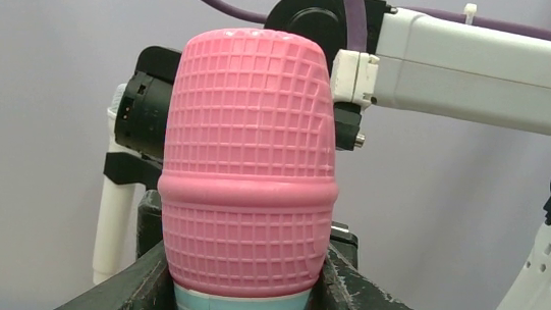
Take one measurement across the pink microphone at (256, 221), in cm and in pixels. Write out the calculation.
Real size ≈ 4.0 cm
Edge pixels: (163, 221), (330, 221)
Apparent size = 330 - 163 = 167 px
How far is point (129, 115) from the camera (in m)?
0.261
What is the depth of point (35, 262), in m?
0.655
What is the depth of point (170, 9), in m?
0.558
